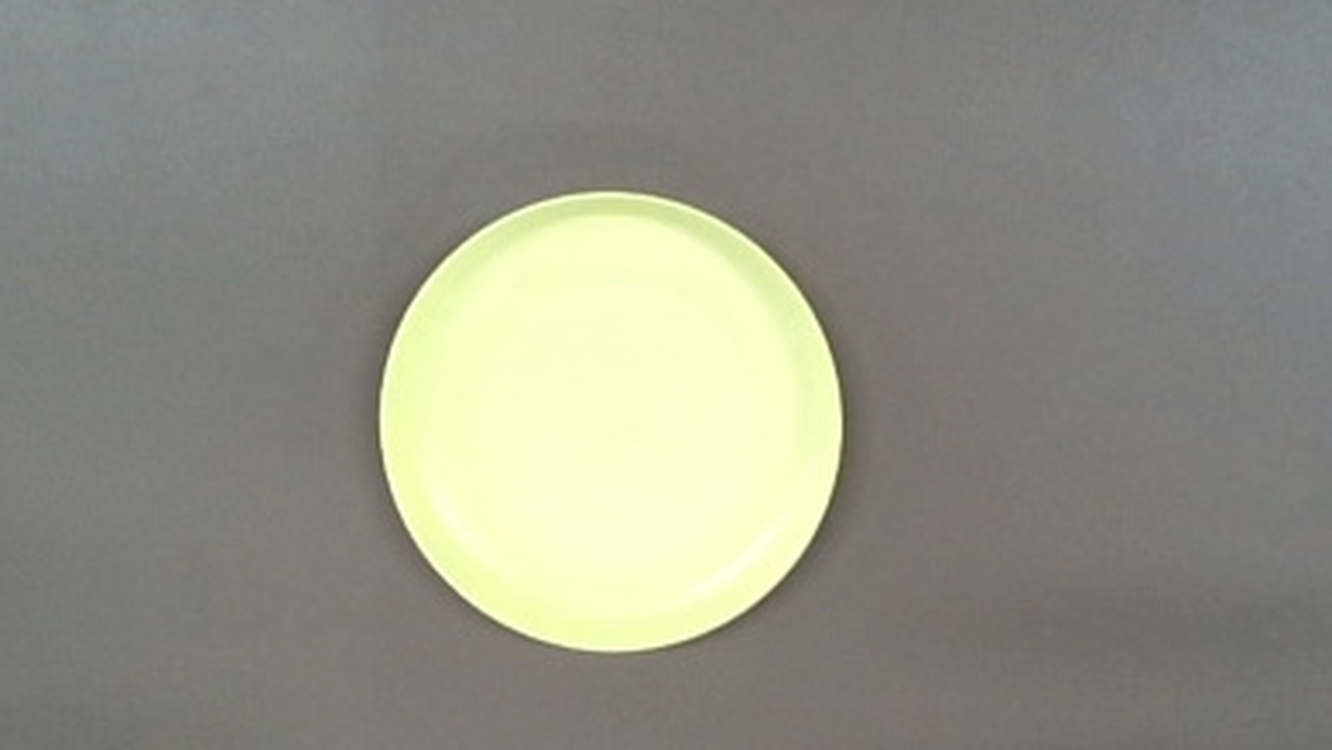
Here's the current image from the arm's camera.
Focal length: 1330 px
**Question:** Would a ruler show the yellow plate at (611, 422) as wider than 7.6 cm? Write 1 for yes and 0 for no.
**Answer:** 1

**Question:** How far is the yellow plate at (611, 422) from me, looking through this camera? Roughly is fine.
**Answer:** About 55 cm.

